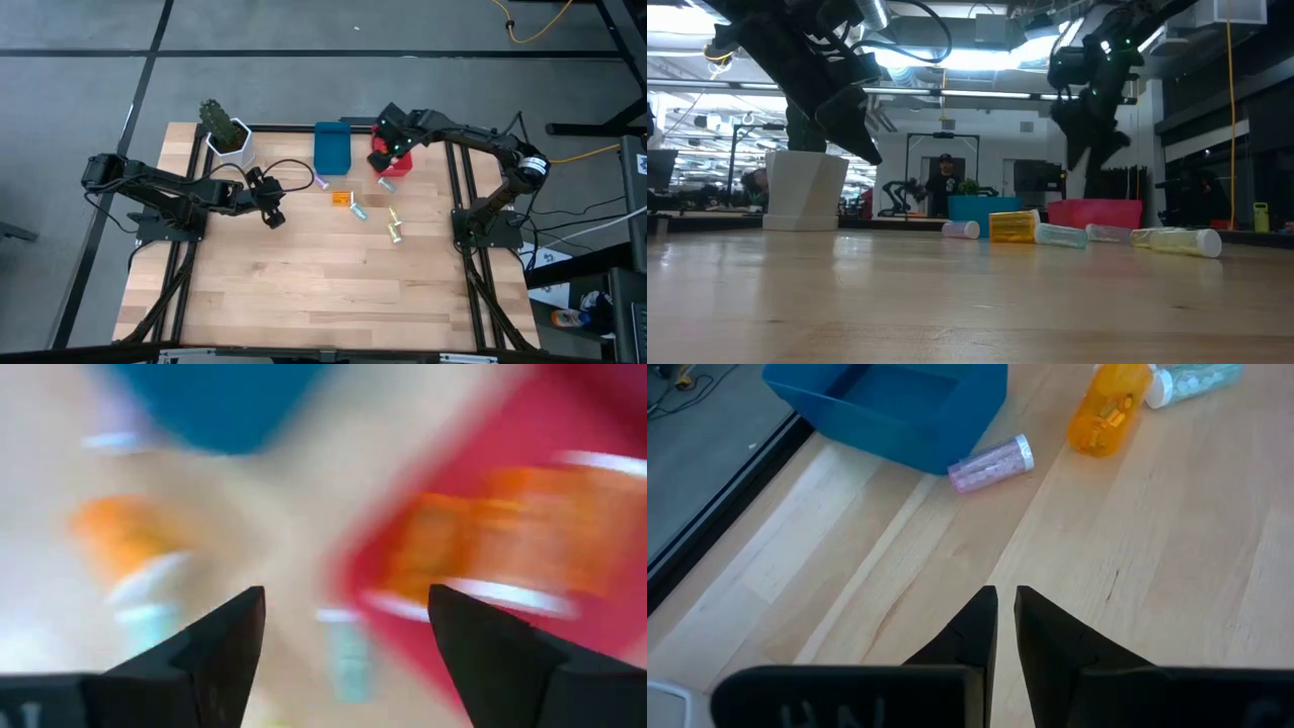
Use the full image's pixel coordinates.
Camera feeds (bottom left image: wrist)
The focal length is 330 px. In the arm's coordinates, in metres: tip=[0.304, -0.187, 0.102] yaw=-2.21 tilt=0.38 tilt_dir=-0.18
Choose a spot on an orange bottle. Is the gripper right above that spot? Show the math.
Orange bottle: at (505, 546)
Where the gripper would land: (368, 569)
Error right in the picture ~ 0.087 m
Error up in the picture ~ 0.016 m
Picture right, in the arm's axes = (cos(yaw), sin(yaw)) = (cos(-2.21), sin(-2.21)) = (-0.597, -0.803)
Picture up, in the arm's axes = (-sin(yaw), cos(yaw)) = (0.803, -0.597)
Move = error right * picture right + error up * picture up = 0.087 * (-0.597, -0.803) + 0.016 * (0.803, -0.597) = (-0.039, -0.079) m
Target = tip + move = (0.304, -0.187) + (-0.039, -0.079) = (0.265, -0.266) m
Length of the move = sqrt((-0.039)**2 + (-0.079)**2) = 0.088 m
Lined up (within 0.02 m)? 0.088 >= 0.02, so no
